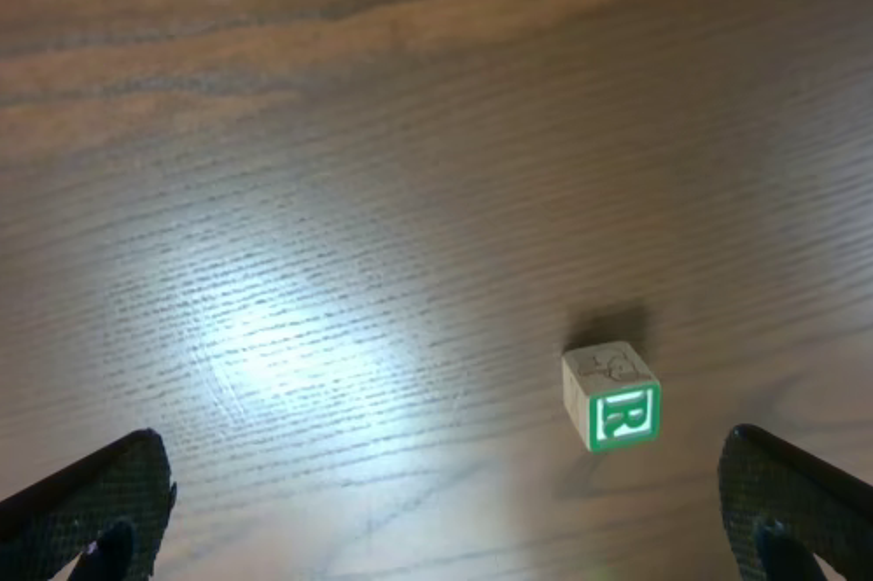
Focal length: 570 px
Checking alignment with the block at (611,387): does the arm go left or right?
Right

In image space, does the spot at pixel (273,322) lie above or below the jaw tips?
Above

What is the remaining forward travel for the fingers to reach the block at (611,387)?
0.112 metres

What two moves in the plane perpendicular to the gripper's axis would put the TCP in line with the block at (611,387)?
Right 0.069 metres, down 0.066 metres

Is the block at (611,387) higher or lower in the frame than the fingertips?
Higher

